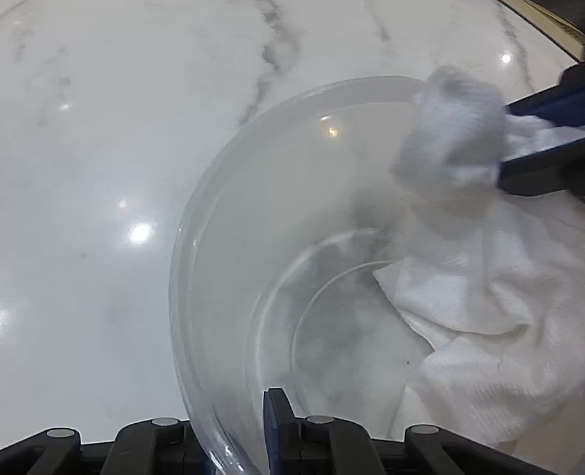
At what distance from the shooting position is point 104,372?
0.769ft

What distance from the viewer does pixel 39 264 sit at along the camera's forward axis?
10.61 inches

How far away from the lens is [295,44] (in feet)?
1.26

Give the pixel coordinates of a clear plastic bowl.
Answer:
[236, 220]

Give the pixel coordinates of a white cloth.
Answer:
[498, 310]

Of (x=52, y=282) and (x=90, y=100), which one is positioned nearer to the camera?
(x=52, y=282)

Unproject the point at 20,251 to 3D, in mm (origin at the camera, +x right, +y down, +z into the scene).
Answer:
(-175, 6, 274)

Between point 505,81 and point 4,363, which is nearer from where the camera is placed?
point 4,363

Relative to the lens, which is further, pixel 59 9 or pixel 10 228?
pixel 59 9

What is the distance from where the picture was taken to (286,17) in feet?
1.34

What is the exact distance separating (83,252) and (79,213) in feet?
0.10

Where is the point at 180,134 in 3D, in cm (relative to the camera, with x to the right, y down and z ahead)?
(-7.8, -7.4, 32.7)

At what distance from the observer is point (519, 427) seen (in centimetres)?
17.1

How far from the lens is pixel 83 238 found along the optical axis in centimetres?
28.0

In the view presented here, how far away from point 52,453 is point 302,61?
348 mm

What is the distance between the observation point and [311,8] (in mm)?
419

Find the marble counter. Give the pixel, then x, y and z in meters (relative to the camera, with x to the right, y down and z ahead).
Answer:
[44, 118], at (-0.195, -0.101, 0.340)

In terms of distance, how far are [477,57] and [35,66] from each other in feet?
1.29

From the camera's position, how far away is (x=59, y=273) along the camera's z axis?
10.50 inches

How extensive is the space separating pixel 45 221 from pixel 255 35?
0.774 ft
